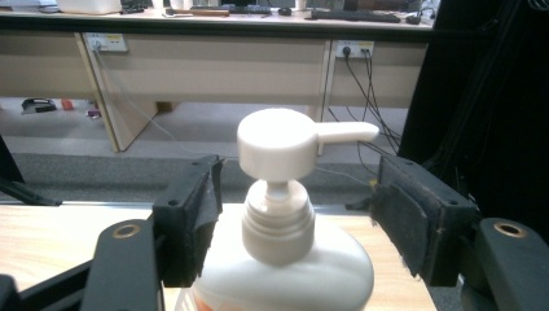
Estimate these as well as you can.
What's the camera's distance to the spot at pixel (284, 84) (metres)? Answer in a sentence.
That's 1.43 meters.
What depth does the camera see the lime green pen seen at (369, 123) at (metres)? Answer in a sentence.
I can't answer that: there isn't a lime green pen in the photo.
